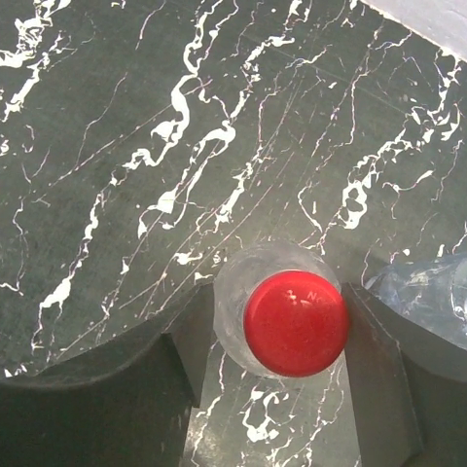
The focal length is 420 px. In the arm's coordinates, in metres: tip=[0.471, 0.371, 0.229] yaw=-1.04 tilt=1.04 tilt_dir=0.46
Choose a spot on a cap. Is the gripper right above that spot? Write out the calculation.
Cap: at (297, 320)
Going straight down, the gripper lands at: (276, 291)
Offset right in the image ≈ 0.005 m
Offset up in the image ≈ -0.010 m
Image right, in the arm's axes = (cos(yaw), sin(yaw)) = (cos(-1.04), sin(-1.04)) = (0.506, -0.862)
Image up, in the arm's axes = (-sin(yaw), cos(yaw)) = (0.862, 0.506)
Move = offset right × image right + offset up × image up = 0.005 × (0.506, -0.862) + (-0.010) × (0.862, 0.506) = (-0.006, -0.009) m
New position = tip + move = (0.471, 0.371) + (-0.006, -0.009) = (0.465, 0.362) m
Distance to move = √((-0.006)² + (-0.009)²) = 0.011 m
Lined up (within 0.02 m)? 0.011 < 0.02, so yes
